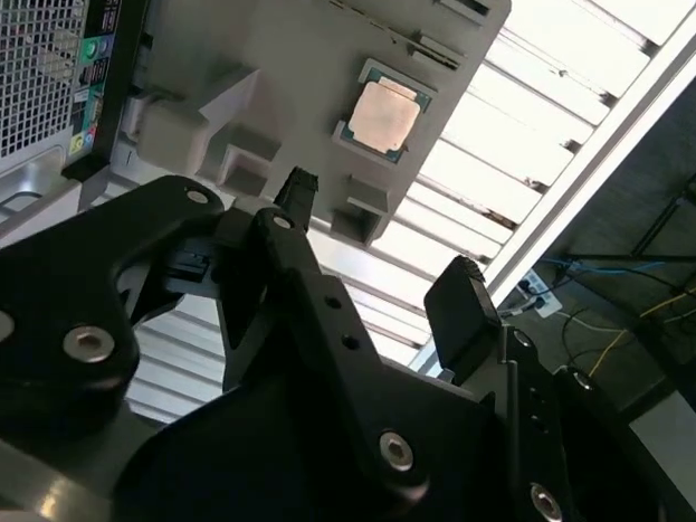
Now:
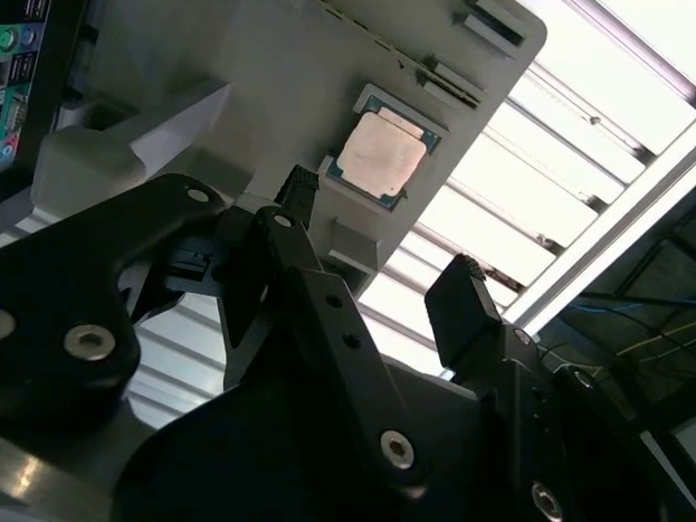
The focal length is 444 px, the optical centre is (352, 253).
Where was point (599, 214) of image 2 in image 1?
[574, 154]
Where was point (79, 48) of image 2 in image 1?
[139, 52]
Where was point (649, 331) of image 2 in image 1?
[673, 289]
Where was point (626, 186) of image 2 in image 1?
[595, 127]
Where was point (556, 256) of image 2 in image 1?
[542, 194]
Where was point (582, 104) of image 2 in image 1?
[551, 60]
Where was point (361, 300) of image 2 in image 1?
[375, 245]
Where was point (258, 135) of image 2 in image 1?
[283, 110]
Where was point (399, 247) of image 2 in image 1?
[406, 197]
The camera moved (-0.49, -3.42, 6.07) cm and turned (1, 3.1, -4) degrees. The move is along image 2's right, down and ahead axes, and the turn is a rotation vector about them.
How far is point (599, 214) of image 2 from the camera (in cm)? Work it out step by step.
Match in image 1: (574, 154)
Lens distortion: small
Without the rotation = (574, 154) rotated by (-1, -3.1, 4) degrees = (550, 179)
Parallax in x = 550 - 599 = -49 px
Pixels from centre = 550 - 352 = 198 px
Depth = (focal length * move right - pixels from centre * move ahead) / parallax = (444 * (-0.49) - 198 * 6.07) / (-49) = (-217.56 - 1201.86) / (-49) = -1419.42 / (-49) = 29.0 cm
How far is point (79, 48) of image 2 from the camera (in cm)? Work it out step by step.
Match in image 1: (139, 52)
Lens distortion: small
Without the rotation = (139, 52) rotated by (-1, -3.1, 4) degrees = (125, 41)
Parallax in x = 125 - 79 = 46 px
Pixels from centre = 125 - 352 = -227 px
Depth = (focal length * move right - pixels from centre * move ahead) / parallax = (444 * (-0.49) - (-227) * 6.07) / 46 = (-217.56 - (-1377.89)) / 46 = 1160.33 / 46 = 25.2 cm
